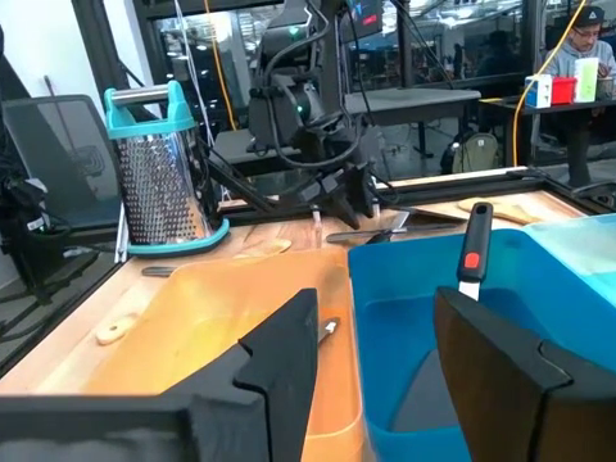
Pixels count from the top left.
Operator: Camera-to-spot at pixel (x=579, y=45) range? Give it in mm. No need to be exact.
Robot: 2268 millimetres.
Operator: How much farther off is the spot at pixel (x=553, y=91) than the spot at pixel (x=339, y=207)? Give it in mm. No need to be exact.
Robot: 1637 millimetres.
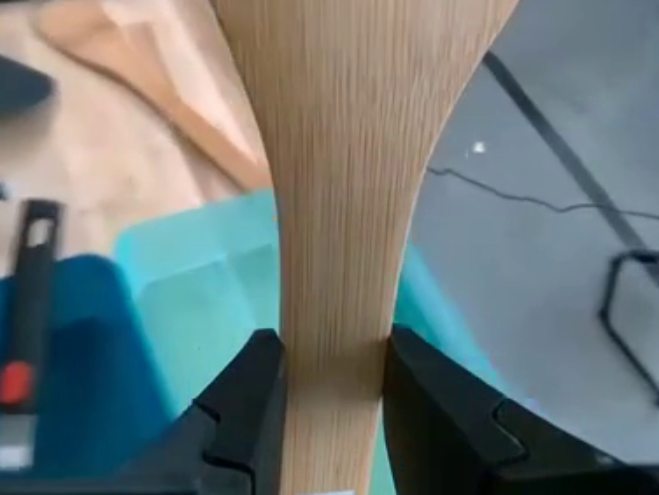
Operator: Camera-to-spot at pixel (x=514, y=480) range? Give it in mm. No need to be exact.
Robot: 57 millimetres.
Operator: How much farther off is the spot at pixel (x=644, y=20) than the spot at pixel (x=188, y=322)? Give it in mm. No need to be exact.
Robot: 1849 millimetres.
